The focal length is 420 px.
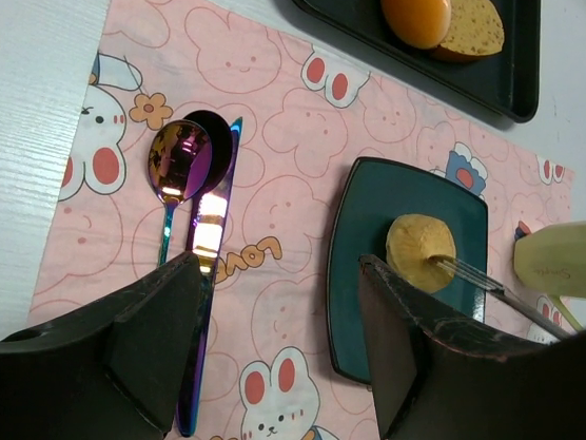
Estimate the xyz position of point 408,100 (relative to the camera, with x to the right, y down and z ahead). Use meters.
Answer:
(0.111, -0.114, 0.395)

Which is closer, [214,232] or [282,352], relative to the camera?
[214,232]

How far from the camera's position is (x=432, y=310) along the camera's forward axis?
3.60 inches

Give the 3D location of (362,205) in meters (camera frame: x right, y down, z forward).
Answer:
(0.055, -0.012, 0.330)

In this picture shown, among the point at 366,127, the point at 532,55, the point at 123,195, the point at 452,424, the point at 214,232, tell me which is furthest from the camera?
the point at 532,55

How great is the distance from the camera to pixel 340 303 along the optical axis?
0.311 m

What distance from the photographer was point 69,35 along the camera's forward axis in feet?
0.825

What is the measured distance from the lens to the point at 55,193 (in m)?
0.240

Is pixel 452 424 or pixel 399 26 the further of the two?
pixel 399 26

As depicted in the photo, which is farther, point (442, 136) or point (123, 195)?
point (442, 136)

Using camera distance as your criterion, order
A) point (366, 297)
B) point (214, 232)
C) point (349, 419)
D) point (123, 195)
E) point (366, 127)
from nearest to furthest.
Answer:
point (366, 297) → point (123, 195) → point (214, 232) → point (349, 419) → point (366, 127)

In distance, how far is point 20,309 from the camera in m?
0.227

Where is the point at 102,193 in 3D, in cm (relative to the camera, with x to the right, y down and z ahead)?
(-11.7, -1.6, 25.3)

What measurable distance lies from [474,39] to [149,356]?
0.450 meters

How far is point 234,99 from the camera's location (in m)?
0.303

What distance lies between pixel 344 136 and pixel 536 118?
1.028ft

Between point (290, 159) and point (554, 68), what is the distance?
17.70 inches

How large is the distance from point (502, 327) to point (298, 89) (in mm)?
325

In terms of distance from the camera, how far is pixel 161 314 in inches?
4.17

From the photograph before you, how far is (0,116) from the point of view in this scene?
230 millimetres

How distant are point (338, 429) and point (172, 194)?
0.221 m

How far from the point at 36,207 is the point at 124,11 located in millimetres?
140

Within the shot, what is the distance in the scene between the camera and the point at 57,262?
9.36 inches
